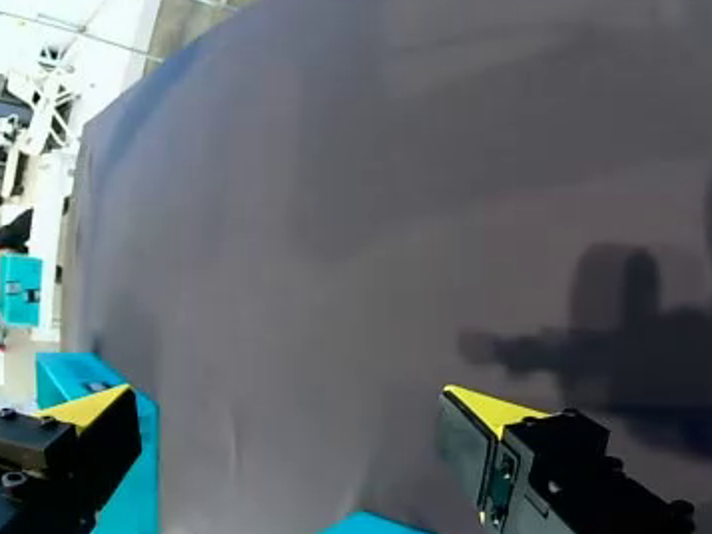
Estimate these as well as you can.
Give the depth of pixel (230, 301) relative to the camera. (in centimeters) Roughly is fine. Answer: 52 cm
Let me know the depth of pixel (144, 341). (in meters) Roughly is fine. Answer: 0.66 m
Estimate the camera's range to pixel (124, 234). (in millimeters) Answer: 743 mm
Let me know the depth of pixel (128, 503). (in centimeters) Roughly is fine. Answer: 56 cm
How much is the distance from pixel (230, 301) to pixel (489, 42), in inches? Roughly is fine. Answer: 16 in
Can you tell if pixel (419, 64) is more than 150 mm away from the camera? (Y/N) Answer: Y
